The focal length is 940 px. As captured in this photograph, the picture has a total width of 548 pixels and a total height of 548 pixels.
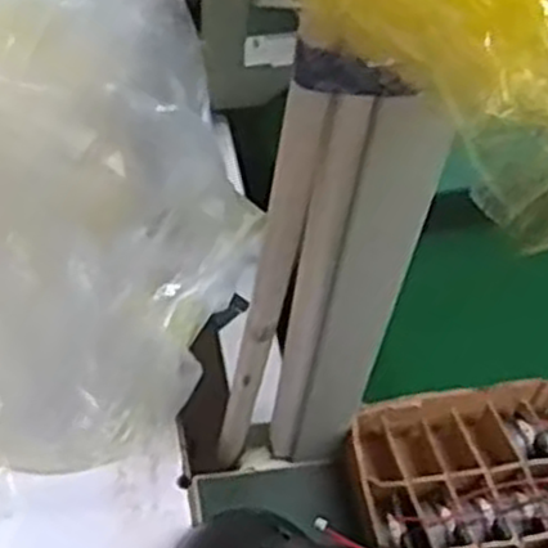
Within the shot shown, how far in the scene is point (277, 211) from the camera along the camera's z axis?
0.518 metres

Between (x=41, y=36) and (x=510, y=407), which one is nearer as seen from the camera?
(x=510, y=407)

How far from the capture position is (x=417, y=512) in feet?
2.252

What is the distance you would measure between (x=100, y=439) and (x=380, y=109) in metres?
0.366

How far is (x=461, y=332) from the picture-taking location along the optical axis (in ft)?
4.063

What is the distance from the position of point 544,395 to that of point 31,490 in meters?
0.407

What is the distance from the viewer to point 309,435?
2.336ft

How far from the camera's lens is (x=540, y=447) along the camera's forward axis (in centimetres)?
73.5

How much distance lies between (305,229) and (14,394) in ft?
1.003

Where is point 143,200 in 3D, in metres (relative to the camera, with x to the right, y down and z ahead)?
(-0.111, -0.062, 0.794)

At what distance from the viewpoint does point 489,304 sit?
1.228 m

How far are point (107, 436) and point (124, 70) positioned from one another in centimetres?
35.8

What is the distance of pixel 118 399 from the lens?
69.8 centimetres

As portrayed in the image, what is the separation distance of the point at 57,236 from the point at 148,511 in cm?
22.7

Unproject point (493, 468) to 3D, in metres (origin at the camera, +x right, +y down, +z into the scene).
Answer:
(0.162, 0.146, 0.722)

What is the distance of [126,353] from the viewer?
0.702m

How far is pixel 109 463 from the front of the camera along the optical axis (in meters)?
0.724

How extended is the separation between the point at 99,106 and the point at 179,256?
149 mm

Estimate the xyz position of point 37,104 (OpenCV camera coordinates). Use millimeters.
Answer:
(-199, -142, 787)
